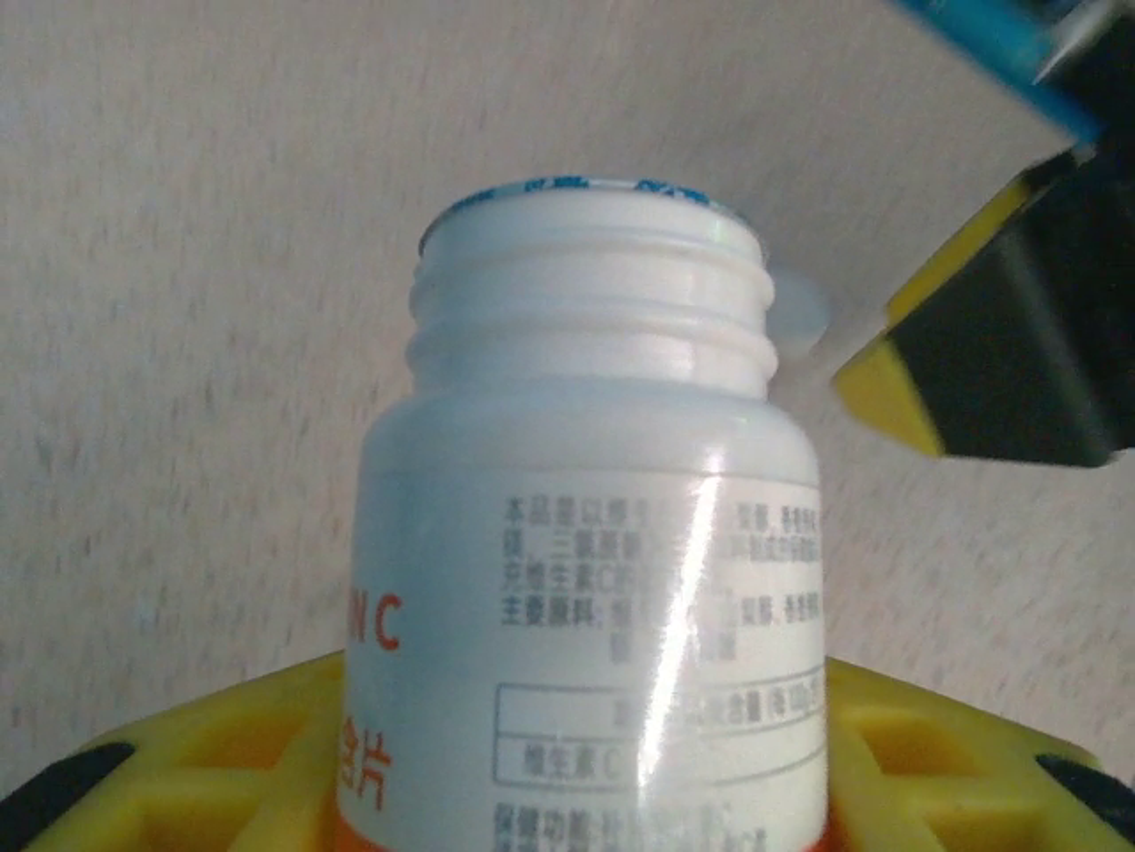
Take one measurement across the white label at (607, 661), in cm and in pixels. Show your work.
Physical span ~ 4.0 cm
Endpoints: (348, 661), (823, 661)
Span in pixels = 823 - 348 = 475 px
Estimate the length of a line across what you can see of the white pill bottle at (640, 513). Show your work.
Physical span ~ 4.0 cm
Endpoints: (357, 513), (818, 513)
Span in pixels = 818 - 357 = 461 px
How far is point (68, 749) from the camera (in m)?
0.20
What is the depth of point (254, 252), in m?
0.30
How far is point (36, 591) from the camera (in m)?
0.22
